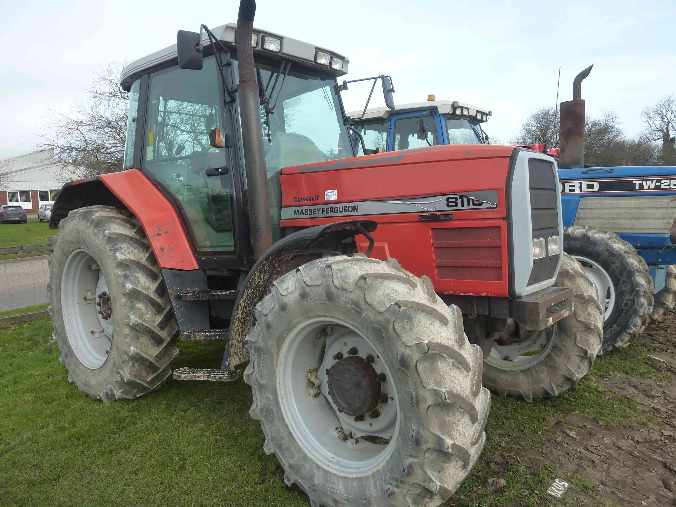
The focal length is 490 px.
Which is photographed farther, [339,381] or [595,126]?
[595,126]

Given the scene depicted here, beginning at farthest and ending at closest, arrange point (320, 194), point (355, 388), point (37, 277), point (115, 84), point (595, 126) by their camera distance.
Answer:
point (595, 126) > point (115, 84) > point (37, 277) > point (320, 194) > point (355, 388)

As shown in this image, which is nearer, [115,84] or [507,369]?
[507,369]

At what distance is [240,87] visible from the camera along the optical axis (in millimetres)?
2949

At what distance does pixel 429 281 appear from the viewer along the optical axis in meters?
2.31

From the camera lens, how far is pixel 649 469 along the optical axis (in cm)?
278

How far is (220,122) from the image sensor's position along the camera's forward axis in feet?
10.8

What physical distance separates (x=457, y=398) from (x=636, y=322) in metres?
3.58

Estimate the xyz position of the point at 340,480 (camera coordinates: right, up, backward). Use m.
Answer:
(0.01, -1.08, -2.35)

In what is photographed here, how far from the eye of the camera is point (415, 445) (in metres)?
2.07

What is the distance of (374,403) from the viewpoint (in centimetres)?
245

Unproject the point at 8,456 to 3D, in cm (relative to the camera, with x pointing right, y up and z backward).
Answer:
(-199, -123, -297)

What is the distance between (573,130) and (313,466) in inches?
216

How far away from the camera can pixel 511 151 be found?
8.45ft

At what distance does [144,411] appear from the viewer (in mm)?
3516

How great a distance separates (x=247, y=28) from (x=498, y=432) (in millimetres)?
2905

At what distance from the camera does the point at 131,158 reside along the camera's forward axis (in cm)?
404

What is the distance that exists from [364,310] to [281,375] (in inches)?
26.6

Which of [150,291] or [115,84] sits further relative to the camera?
[115,84]

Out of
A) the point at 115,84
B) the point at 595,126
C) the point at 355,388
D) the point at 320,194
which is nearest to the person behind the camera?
the point at 355,388

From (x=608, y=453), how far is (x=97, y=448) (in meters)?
3.10

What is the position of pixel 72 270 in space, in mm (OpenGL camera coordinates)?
(-2230, -142, -4133)

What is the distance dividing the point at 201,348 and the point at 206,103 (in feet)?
8.70
